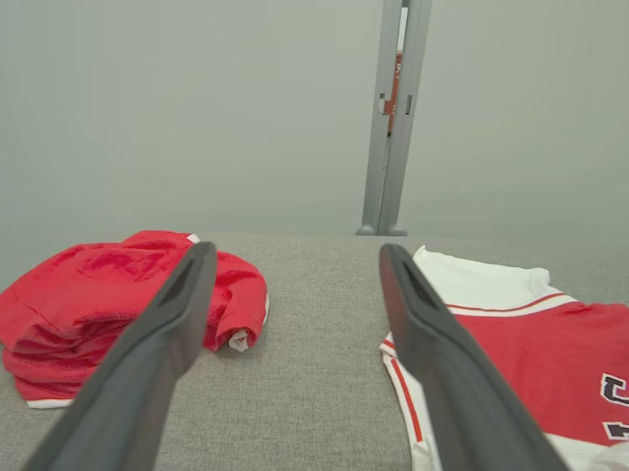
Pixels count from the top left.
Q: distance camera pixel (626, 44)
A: 709 mm.
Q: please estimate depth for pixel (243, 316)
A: 277 mm.
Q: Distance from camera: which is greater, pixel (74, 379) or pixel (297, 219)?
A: Pixel (297, 219).
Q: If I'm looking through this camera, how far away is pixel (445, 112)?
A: 741 mm.
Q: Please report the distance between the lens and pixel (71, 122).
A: 694 mm.
